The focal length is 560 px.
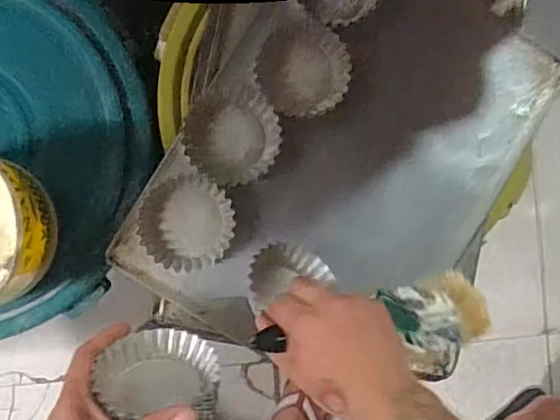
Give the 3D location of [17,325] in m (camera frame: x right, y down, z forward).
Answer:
(-0.288, 0.127, 0.609)

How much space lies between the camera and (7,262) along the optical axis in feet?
1.556

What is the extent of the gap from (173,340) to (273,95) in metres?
0.268

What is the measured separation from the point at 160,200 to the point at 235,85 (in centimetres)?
14.2

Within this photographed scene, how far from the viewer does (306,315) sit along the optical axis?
1.411 feet

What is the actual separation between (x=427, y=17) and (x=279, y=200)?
9.90 inches

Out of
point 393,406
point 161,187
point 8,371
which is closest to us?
point 393,406

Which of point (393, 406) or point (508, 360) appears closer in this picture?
point (393, 406)

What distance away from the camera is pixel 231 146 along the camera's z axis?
0.585 meters

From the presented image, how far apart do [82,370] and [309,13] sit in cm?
40.5

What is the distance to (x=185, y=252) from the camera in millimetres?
592

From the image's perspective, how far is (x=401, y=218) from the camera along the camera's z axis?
24.18 inches

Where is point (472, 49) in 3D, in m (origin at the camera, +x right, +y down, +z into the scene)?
(0.211, -0.176, 0.607)

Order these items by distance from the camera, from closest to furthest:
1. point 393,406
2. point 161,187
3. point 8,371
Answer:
point 393,406 → point 161,187 → point 8,371

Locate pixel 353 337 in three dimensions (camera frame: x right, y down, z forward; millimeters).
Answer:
(55, 95, 416)

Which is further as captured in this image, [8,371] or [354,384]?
[8,371]

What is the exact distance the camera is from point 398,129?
0.608 metres

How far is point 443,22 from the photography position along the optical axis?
596 mm

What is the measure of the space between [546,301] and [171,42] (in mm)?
988

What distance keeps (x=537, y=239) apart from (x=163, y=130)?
0.906 m

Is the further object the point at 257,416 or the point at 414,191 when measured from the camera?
the point at 257,416

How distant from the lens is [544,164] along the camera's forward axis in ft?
3.880

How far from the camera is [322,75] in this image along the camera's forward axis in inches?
23.06
